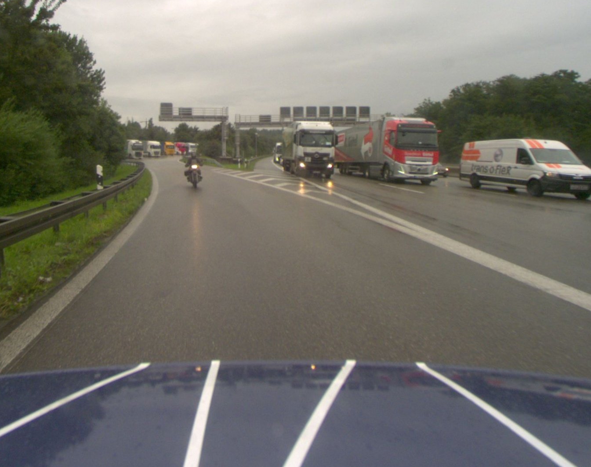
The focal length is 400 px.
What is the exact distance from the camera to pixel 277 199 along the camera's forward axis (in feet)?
47.8

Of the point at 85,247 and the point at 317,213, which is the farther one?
the point at 317,213

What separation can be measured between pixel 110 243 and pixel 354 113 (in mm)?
56171

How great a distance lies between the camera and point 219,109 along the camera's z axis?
49258 mm

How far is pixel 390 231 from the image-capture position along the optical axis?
29.6 feet

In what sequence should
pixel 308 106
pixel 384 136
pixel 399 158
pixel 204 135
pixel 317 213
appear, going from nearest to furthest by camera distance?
pixel 317 213 → pixel 399 158 → pixel 384 136 → pixel 308 106 → pixel 204 135

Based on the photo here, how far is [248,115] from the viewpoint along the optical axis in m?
57.8

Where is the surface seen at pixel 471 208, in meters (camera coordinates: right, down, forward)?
(5.26, -0.90, 13.83)

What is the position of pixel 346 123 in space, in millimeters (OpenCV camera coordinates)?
(6910, -16030, 58610)

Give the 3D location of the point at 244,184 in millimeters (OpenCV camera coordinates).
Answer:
(-2830, -2548, 20933)

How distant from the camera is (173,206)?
42.4ft

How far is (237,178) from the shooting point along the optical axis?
25.4 metres

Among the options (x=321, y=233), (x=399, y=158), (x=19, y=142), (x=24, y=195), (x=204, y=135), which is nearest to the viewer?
(x=321, y=233)

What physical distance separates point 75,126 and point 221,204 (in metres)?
14.9

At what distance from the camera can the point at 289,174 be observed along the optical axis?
105 feet

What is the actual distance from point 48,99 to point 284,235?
20.0m

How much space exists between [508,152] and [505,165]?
0.65 metres

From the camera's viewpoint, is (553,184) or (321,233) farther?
(553,184)

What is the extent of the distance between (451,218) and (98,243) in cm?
873

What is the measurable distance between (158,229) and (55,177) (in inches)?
459

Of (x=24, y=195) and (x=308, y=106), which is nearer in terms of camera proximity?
(x=24, y=195)

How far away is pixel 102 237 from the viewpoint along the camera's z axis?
7.62 m

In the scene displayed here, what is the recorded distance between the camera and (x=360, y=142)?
99.9 ft
